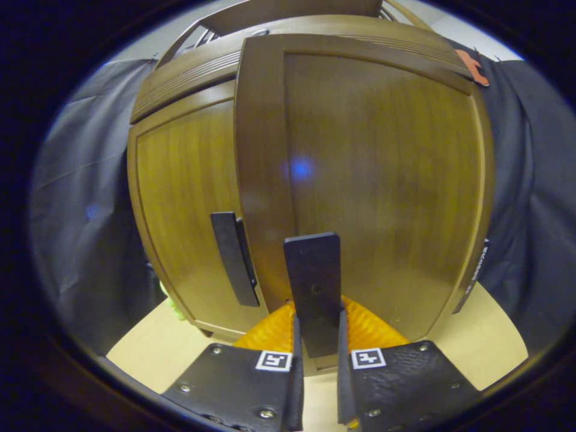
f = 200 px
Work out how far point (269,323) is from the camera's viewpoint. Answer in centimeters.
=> Roughly 10.0 cm.
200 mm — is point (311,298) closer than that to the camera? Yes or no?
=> Yes
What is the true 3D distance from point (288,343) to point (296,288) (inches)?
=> Approximately 1.4 in.
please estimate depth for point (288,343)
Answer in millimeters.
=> About 79 mm from the camera.
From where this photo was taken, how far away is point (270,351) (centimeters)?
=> Around 6.7 cm.
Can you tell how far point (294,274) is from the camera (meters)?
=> 0.097 m, roughly.
